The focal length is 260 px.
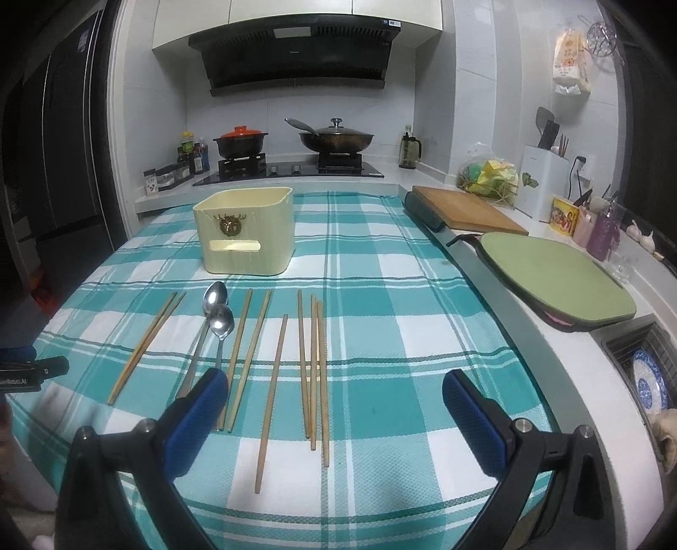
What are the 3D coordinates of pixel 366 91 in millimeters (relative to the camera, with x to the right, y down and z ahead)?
(168, -1041, 1042)

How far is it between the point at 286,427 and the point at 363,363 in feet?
0.370

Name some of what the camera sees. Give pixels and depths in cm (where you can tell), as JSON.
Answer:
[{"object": "teal checked tablecloth", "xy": [372, 305], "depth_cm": 37.0}, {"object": "wok", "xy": [336, 138], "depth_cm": 86.7}, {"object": "red-lidded pot", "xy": [240, 140], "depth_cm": 88.5}, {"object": "cream utensil holder", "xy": [246, 230], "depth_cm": 38.4}, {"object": "blue plate", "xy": [647, 383]}, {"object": "wooden board", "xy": [465, 211], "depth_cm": 52.7}]

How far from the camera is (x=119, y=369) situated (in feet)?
0.805

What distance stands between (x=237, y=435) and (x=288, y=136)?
1.375 metres

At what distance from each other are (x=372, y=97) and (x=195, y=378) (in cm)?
142.0

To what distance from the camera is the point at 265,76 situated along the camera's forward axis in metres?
0.893

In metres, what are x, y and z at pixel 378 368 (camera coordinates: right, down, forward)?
(0.049, 0.084, 0.279)

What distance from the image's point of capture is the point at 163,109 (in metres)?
0.793

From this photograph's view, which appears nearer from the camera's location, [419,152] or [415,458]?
[415,458]

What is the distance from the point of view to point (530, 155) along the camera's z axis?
0.583 meters

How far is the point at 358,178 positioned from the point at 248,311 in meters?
0.700

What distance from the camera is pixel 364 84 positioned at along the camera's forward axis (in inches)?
39.61

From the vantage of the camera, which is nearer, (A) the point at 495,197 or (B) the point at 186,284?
(B) the point at 186,284

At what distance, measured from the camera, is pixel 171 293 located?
0.383m

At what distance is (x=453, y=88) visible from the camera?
0.669 m

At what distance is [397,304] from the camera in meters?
0.373

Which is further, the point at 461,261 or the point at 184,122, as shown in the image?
the point at 184,122
